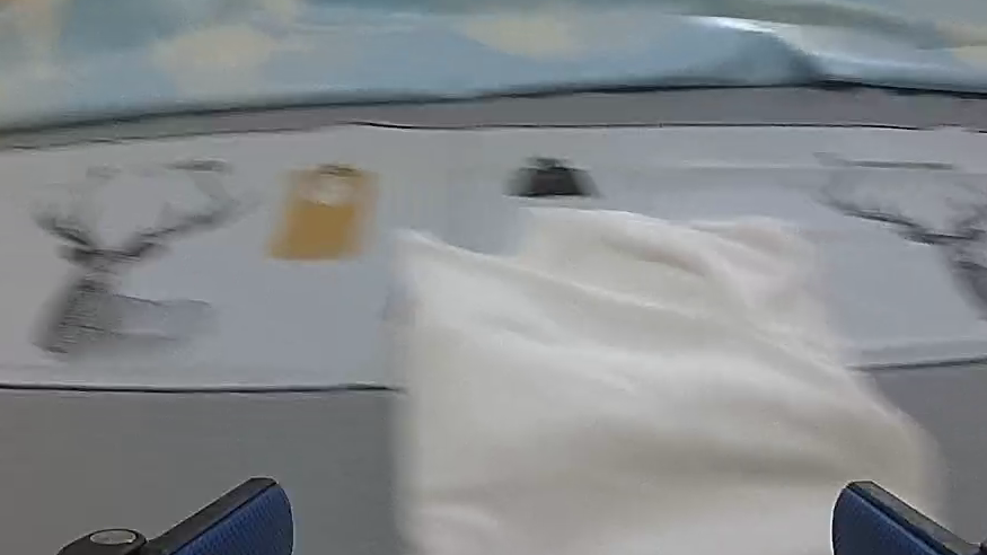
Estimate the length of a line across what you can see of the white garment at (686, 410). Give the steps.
True span ~ 22.5 cm
Opposite edges: (393, 457), (868, 382)
Span in the image = sqrt((868 - 393)**2 + (457 - 382)**2) = 481 px
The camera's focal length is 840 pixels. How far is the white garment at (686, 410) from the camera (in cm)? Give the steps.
Depth = focal length * true span / span in the image = 840 * 22.5 / 481 = 39.3 cm
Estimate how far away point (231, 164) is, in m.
0.619
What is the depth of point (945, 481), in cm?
40.0
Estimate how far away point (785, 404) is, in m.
0.376
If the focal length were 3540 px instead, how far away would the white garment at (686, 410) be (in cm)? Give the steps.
Depth = focal length * true span / span in the image = 3540 * 22.5 / 481 = 165.6 cm
